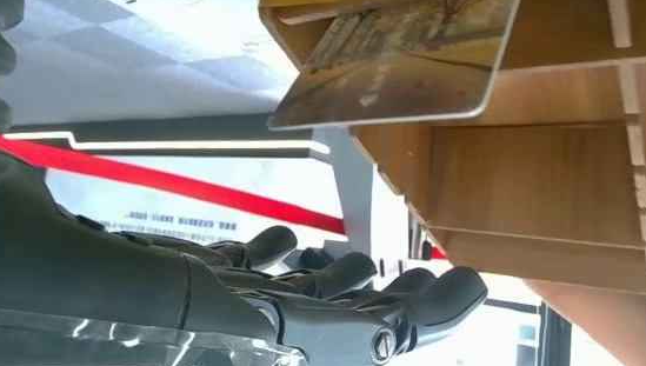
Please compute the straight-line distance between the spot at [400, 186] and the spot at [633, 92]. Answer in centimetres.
~11.3cm.
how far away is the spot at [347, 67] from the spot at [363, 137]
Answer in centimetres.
~8.3cm.
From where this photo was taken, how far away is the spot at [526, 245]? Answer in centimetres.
~24.6cm.
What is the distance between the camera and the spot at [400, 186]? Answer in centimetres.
~23.2cm.
